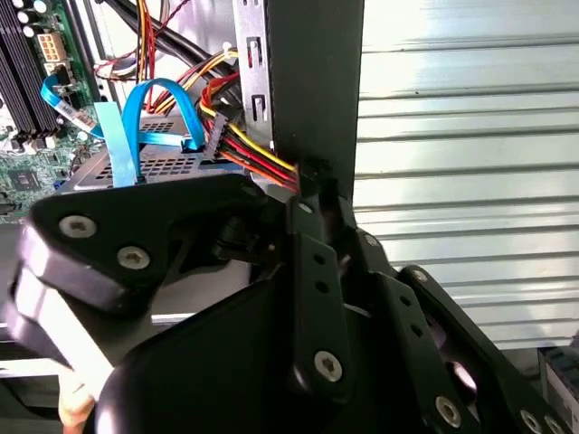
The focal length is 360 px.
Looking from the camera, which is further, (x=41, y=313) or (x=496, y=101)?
(x=496, y=101)

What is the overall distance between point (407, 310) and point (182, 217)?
0.06 meters

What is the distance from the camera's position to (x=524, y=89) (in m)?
0.32

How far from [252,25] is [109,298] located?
0.11 m

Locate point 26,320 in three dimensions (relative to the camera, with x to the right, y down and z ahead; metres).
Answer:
(-0.056, 0.023, 0.076)

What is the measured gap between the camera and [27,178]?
1.086 feet

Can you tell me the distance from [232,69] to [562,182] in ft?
1.19

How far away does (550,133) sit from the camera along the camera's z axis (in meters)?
0.35

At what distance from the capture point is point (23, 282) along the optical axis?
73 mm

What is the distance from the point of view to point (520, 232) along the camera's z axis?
412 millimetres

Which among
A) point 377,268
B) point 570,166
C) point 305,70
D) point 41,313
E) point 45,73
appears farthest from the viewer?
point 570,166

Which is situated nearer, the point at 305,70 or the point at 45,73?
the point at 305,70

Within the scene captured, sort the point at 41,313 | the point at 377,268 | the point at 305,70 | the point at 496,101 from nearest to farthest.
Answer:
1. the point at 41,313
2. the point at 377,268
3. the point at 305,70
4. the point at 496,101

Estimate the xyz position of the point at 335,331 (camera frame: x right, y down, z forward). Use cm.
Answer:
(1.0, 2.4, 7.4)

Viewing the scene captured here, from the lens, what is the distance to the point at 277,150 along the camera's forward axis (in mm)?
160

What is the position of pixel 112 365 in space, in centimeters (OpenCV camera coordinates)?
(-3.1, 2.6, 6.2)

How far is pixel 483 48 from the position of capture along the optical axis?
303 mm

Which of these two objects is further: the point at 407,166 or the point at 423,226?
the point at 423,226

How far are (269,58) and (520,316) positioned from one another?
20.52 inches

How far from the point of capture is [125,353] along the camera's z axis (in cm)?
6.5

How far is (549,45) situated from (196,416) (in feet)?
1.27

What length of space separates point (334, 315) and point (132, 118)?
0.12 meters

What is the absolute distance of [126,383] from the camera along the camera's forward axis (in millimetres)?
55
